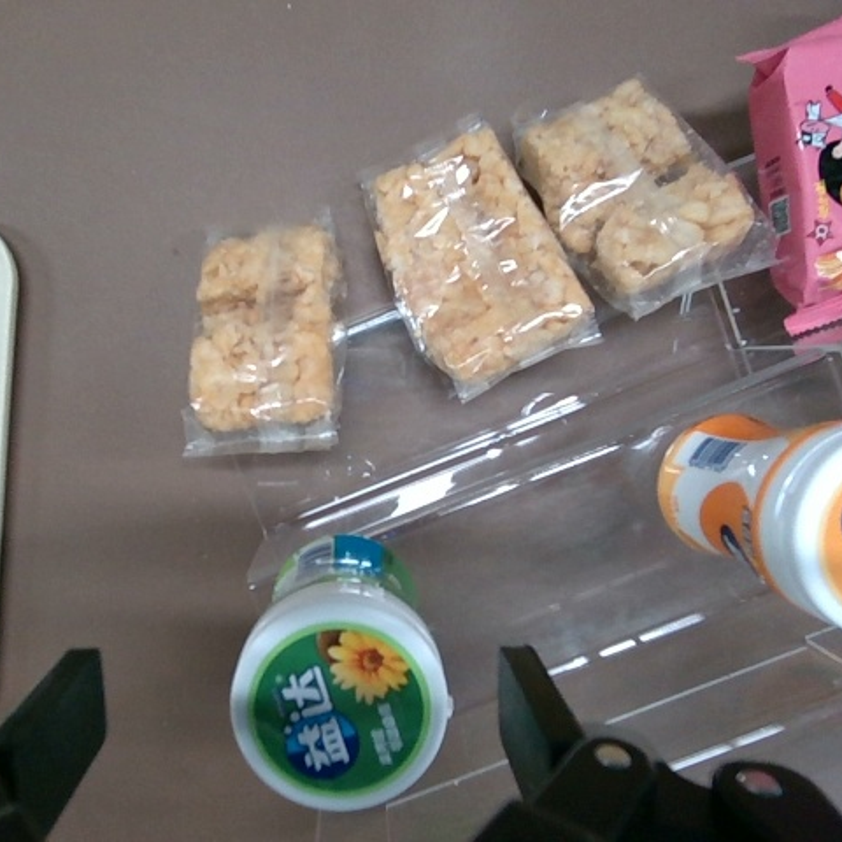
The distance from the fingertips to the green gum is 19 mm.
The off-center distance of the orange-lidded bottle from the gripper centerline is 120 mm to the right.
The fingertips would draw even with the orange-lidded bottle after a forward move of 14 mm.
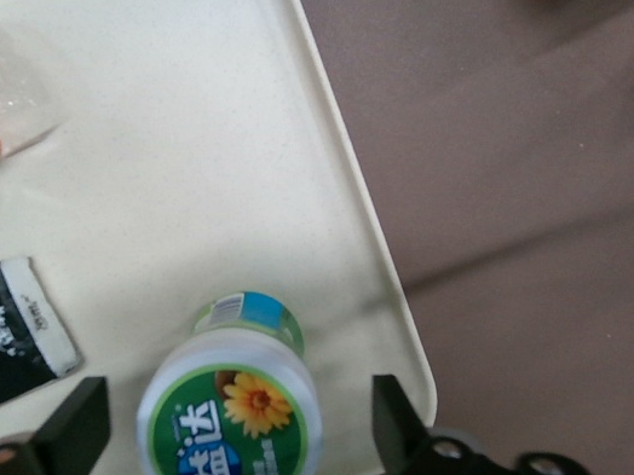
The distance from the fingertips to the green gum is 19 mm.
The off-center distance of the tray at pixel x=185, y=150 from the gripper centerline is 30 mm to the left.
The fingertips would draw even with the tray after a forward move of 63 mm.
